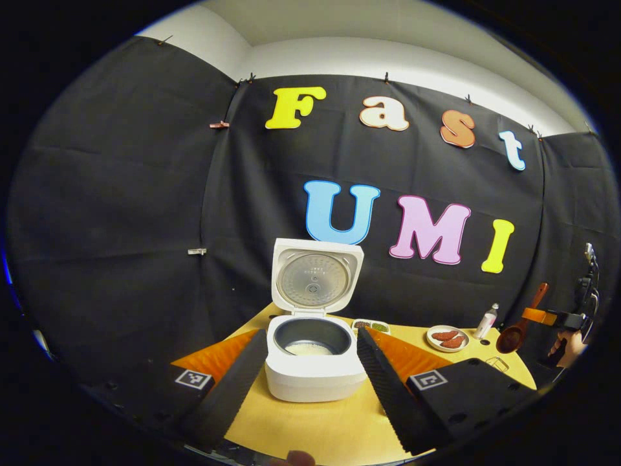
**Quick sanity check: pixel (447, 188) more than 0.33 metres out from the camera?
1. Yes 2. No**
1

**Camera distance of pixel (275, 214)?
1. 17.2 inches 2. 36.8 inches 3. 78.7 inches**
2

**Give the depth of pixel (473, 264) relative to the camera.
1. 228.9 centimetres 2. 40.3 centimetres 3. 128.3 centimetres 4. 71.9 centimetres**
4

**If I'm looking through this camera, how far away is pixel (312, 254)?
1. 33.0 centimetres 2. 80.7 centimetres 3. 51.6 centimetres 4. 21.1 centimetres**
3

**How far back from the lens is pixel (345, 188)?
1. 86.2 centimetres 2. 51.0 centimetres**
1

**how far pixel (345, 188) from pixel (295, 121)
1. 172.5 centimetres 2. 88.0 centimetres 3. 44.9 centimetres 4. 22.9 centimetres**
3

